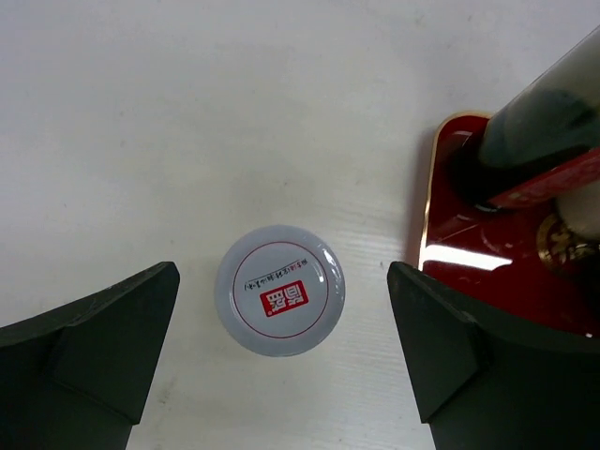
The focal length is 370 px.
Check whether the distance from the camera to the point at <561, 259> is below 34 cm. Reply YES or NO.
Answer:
YES
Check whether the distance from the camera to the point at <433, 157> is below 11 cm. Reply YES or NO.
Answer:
NO
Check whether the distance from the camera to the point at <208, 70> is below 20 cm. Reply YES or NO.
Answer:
NO
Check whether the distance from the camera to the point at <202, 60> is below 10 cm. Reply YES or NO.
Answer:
NO
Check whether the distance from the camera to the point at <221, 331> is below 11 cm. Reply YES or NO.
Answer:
NO
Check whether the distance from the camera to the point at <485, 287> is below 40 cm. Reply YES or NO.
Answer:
YES
